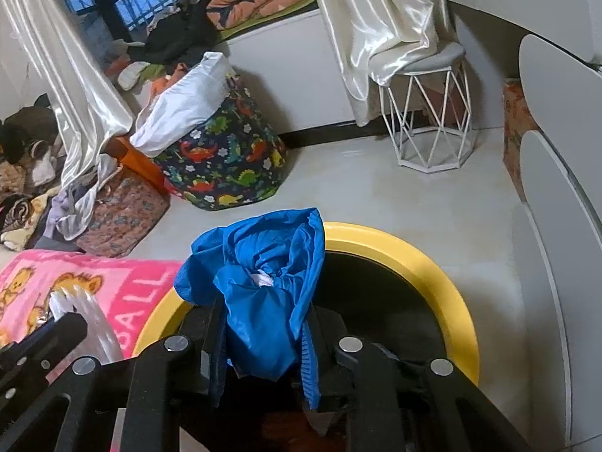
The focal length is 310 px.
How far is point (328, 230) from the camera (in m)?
0.280
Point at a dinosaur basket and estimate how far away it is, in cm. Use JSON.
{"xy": [229, 161], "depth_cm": 117.1}
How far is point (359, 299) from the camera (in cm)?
27.5
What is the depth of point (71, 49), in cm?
131.9
